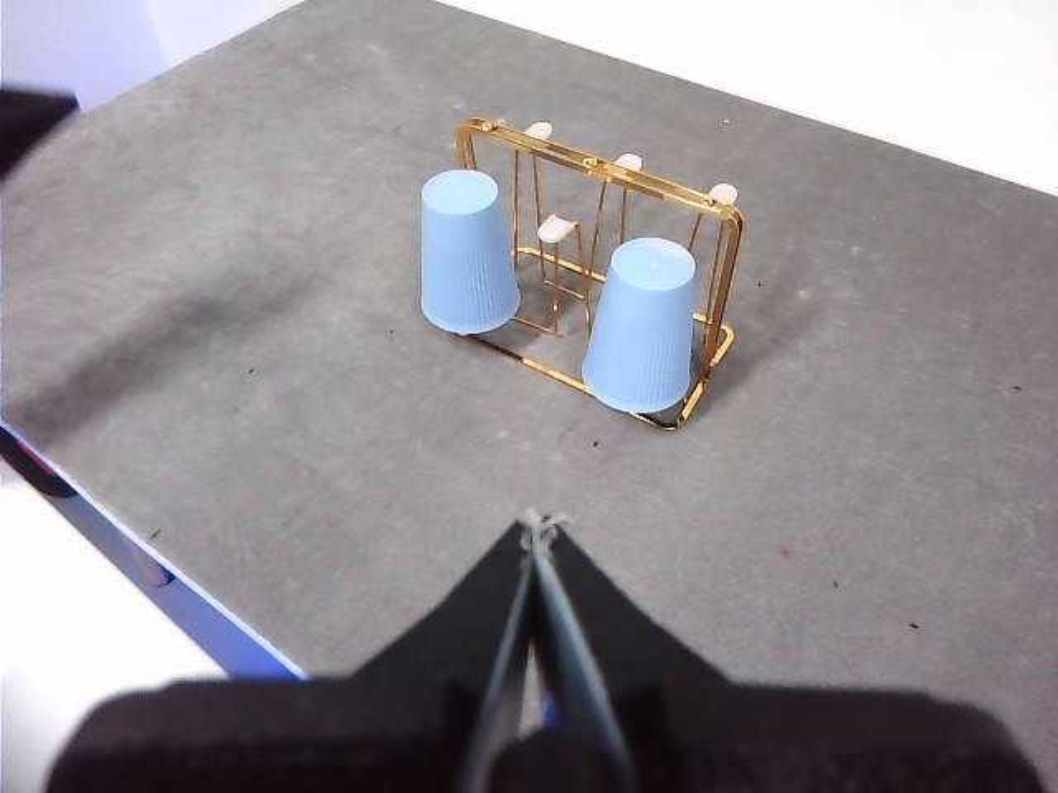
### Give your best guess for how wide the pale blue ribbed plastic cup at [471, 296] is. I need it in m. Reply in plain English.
Edge to edge, the pale blue ribbed plastic cup at [471, 296] spans 0.064 m.

